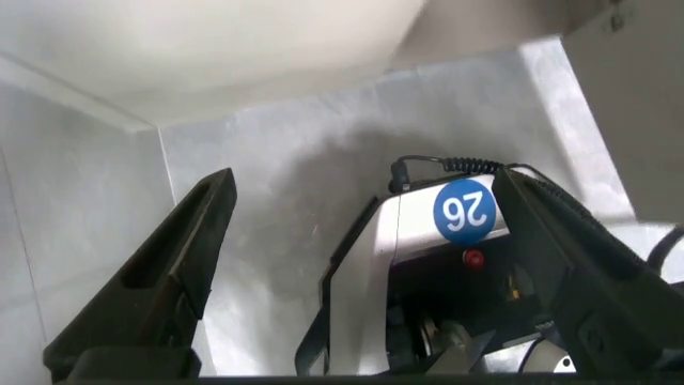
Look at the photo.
**Question:** What's the camera's distance to the spot at pixel (672,187)? Report lengths in meters.
**Answer:** Approximately 0.602 m.

**Question:** Can you tell how far the spot at pixel (243,255) is from the camera? Report lengths in meters.
**Answer:** Approximately 0.714 m.

**Question:** Seen from the camera, which is farther off, the spot at pixel (476,226) or the spot at pixel (484,104)?
**Answer:** The spot at pixel (484,104).

**Question:** How far away from the viewer does the spot at pixel (42,220) sit? Report lengths in meters.
**Answer:** Approximately 0.353 m.

**Question:** the spot at pixel (104,191) further from lens than the spot at pixel (527,34)
**Answer:** Nope.

**Question:** Say how far the spot at pixel (42,220) is from the spot at pixel (672,187). Report lengths in meters.
**Answer:** Approximately 0.924 m.

**Question:** Using depth, how far is the spot at pixel (527,34) from the spot at pixel (243,255)? Report lengths in meters.
**Answer:** Approximately 0.709 m.

